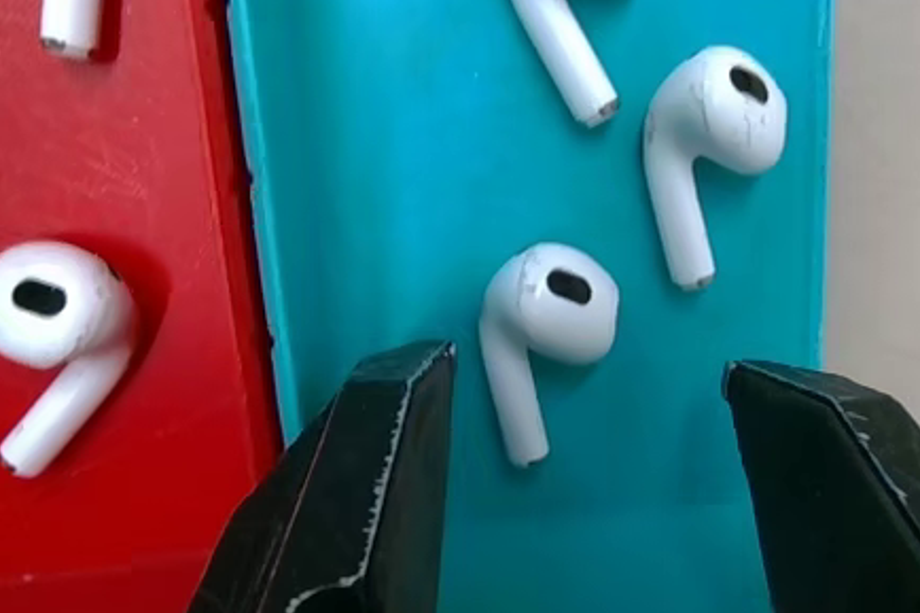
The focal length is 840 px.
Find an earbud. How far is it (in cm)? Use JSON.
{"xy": [550, 304], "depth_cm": 10.4}
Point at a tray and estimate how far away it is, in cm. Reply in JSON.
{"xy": [418, 151], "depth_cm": 10.6}
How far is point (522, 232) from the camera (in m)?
0.11
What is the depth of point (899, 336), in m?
0.12
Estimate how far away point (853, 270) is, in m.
0.12
